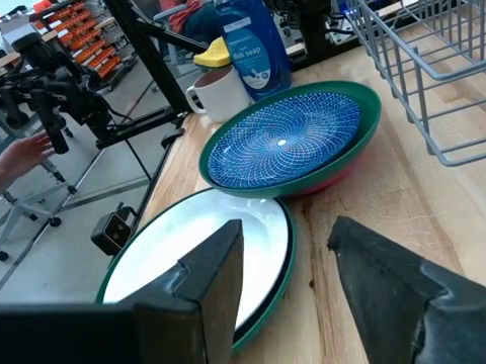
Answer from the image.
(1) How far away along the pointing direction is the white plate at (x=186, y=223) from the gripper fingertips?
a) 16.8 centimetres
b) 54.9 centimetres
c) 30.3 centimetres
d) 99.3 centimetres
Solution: c
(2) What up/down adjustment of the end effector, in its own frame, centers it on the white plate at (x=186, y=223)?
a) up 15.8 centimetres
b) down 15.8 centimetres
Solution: b
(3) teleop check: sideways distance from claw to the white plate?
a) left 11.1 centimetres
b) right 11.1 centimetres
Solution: a
